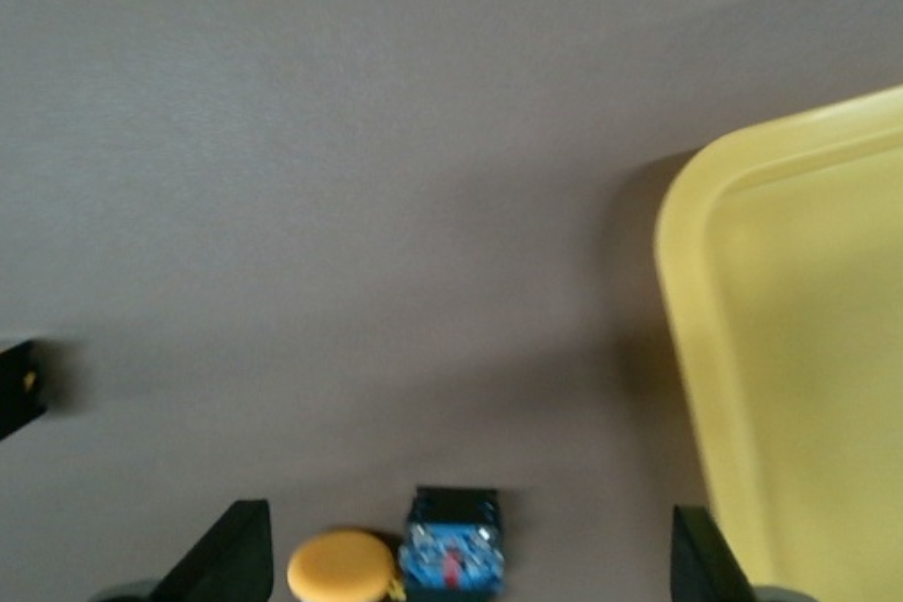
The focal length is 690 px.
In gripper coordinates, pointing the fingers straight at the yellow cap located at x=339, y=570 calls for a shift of 57 mm left and 61 mm down.
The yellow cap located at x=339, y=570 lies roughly 118 mm from the fingertips.
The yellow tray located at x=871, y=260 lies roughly 180 mm from the fingertips.
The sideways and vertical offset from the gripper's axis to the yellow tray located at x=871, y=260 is 142 mm right and 53 mm up.
